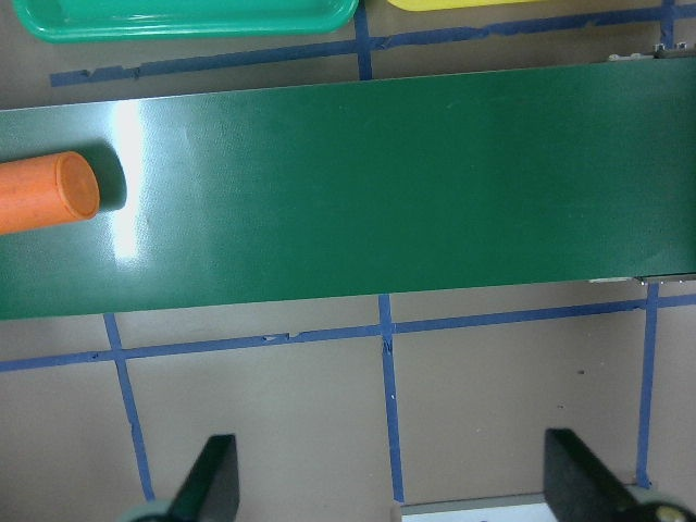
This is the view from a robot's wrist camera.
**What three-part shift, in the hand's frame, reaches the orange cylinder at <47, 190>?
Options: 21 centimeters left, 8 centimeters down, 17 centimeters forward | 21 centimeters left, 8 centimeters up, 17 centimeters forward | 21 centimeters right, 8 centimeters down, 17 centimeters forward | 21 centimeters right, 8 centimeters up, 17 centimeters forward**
21 centimeters left, 8 centimeters up, 17 centimeters forward

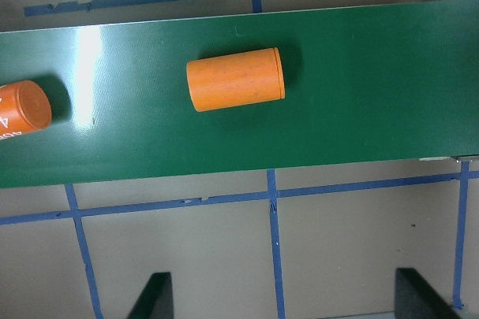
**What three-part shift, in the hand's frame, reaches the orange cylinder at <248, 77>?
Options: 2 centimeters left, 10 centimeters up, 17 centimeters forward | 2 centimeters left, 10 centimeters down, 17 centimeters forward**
2 centimeters left, 10 centimeters up, 17 centimeters forward

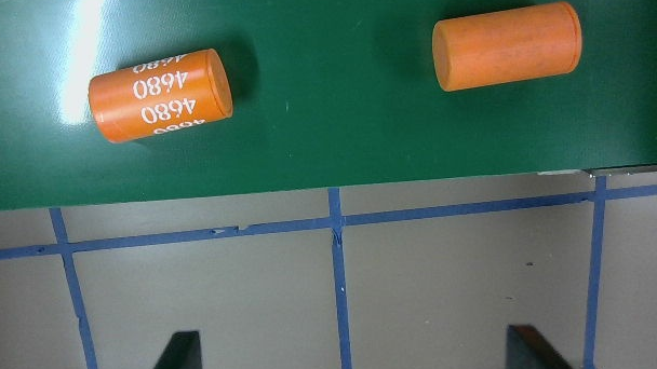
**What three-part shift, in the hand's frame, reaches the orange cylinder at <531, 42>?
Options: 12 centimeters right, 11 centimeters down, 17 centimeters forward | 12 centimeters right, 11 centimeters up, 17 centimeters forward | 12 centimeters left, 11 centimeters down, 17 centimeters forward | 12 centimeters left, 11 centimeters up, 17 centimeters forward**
12 centimeters right, 11 centimeters up, 17 centimeters forward

